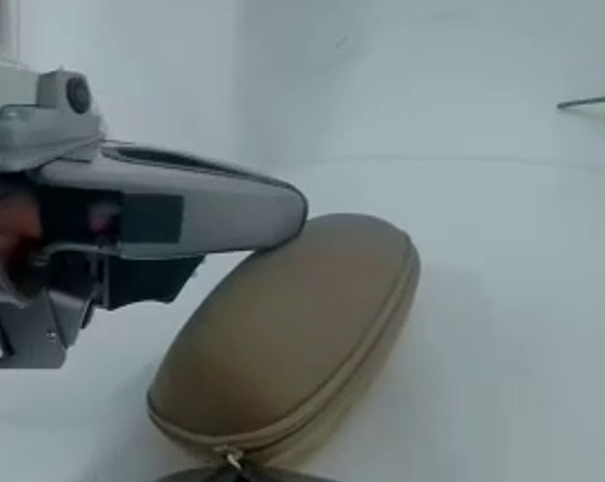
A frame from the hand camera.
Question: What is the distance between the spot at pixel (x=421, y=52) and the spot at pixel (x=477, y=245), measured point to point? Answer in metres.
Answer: 0.278

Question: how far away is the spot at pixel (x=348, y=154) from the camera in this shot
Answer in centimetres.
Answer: 56.0

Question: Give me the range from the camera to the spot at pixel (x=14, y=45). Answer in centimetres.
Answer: 196.8

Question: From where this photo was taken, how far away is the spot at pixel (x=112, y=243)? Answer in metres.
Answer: 0.114

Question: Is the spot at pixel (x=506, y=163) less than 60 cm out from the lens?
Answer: Yep.

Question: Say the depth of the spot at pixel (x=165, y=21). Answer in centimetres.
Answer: 71.0

